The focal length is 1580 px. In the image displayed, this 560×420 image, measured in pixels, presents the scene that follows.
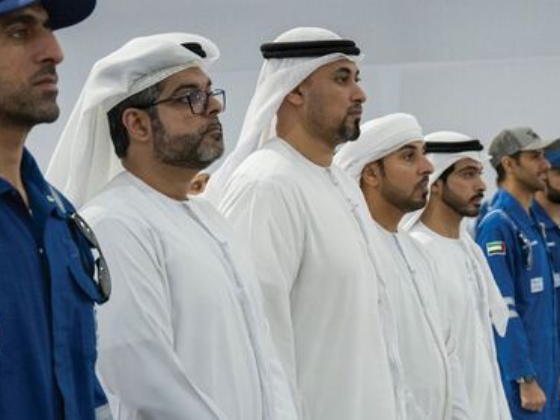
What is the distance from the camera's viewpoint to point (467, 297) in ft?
18.1

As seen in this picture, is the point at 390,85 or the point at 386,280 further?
the point at 390,85

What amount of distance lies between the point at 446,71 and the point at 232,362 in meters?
11.0

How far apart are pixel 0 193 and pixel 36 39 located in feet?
0.93

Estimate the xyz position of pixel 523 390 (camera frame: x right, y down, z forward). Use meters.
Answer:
(0.96, 0.71, 6.26)

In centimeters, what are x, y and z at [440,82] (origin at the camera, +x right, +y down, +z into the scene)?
(141, -113, 1402)

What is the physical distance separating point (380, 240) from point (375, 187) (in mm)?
676

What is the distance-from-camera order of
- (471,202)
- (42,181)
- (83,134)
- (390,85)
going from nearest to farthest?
(42,181), (83,134), (471,202), (390,85)

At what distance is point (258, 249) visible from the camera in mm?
3871

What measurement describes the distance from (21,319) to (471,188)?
3.75 metres

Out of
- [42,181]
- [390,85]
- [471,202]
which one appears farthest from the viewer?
[390,85]

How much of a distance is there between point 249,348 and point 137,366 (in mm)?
323

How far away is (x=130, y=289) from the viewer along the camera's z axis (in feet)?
10.3

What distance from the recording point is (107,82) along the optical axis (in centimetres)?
345

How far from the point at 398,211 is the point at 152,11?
977 centimetres

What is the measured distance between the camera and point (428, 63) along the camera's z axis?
46.0 feet

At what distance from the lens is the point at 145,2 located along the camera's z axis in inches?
567

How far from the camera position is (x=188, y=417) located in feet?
10.2

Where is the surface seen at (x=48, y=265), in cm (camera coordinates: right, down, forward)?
(-36, 9, 244)

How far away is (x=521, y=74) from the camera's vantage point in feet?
45.7

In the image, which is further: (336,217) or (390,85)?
(390,85)

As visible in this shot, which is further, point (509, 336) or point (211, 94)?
point (509, 336)

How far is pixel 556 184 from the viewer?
7.33 metres
